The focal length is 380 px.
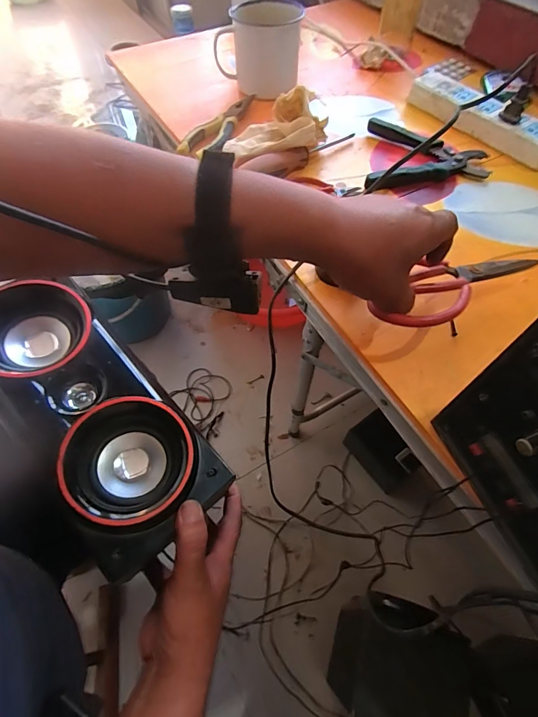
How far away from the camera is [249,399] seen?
2.993 feet

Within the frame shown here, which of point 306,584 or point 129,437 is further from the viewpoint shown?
point 306,584

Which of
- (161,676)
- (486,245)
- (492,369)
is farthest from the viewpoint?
(486,245)

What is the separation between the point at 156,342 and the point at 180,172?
82.6cm

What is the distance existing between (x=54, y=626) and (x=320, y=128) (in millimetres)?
603

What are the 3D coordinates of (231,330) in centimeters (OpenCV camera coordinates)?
(-10.2, -7.7, 103.0)

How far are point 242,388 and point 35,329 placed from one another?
60.7 cm

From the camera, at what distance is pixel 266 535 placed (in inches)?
29.89

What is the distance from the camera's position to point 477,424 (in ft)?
0.851

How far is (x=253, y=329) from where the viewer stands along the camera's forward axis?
1.024 metres

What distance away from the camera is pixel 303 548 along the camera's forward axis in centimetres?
74.6

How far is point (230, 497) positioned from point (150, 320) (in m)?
0.764

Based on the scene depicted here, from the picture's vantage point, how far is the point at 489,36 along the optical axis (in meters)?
0.603

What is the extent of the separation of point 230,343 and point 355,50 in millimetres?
665

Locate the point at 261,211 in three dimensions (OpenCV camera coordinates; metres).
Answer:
(-0.005, -0.094, 0.240)

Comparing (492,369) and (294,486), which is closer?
(492,369)

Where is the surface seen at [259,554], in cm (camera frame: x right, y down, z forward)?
(-1.9, 38.5, 74.0)

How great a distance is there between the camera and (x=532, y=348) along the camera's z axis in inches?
7.91

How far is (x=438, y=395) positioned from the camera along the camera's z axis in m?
0.330

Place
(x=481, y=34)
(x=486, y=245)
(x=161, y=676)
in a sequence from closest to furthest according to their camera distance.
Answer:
(x=161, y=676), (x=486, y=245), (x=481, y=34)

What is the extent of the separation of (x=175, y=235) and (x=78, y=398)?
178 mm

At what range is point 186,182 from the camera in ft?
0.742

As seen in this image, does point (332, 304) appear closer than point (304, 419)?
Yes
